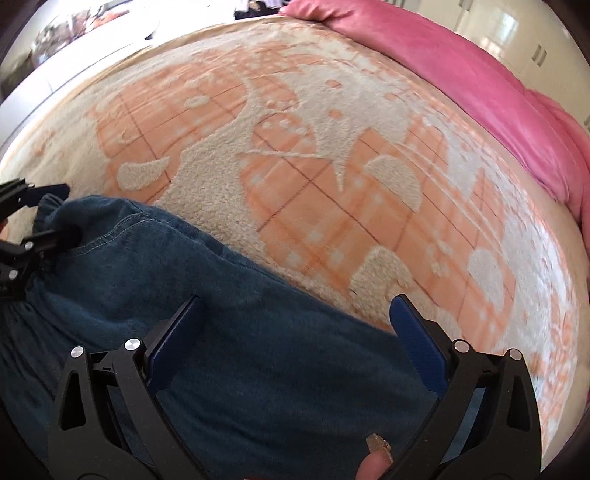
1. Looking from the camera, how much further away is the spot at pixel (224, 110) than the spot at pixel (198, 259) in millimetres?
Close to 83 millimeters.
2. Estimate the camera's range to the spot at pixel (225, 339). I need it in millimetres.
The spot at pixel (225, 339) sits about 94 millimeters away.
3. Quick one: depth of the spot at pixel (461, 142) in millimetres?
Roughly 243 millimeters.
4. please estimate depth for the spot at pixel (307, 123)
I need it in millimetres.
192 millimeters or so.
